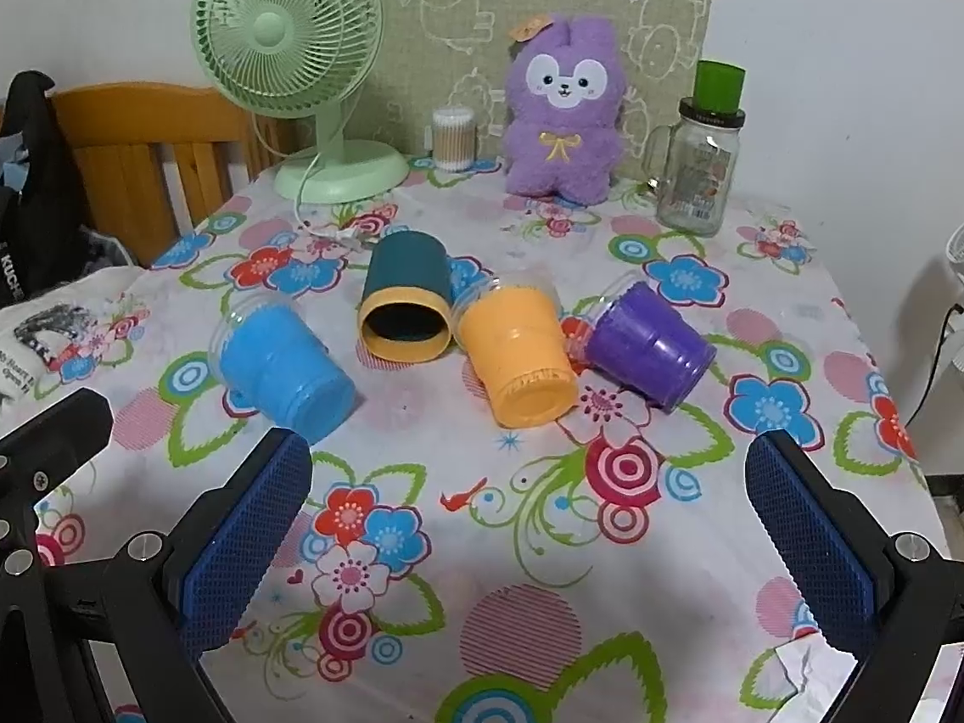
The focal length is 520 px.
If a robot asked for the rightmost of the purple cup located at (647, 344) and the blue cup located at (286, 371) picked the purple cup located at (647, 344), did it make a mistake? -> no
Moving sideways, through which edge could the blue cup located at (286, 371) leave the frame only after the longer trip: right or left? -> right
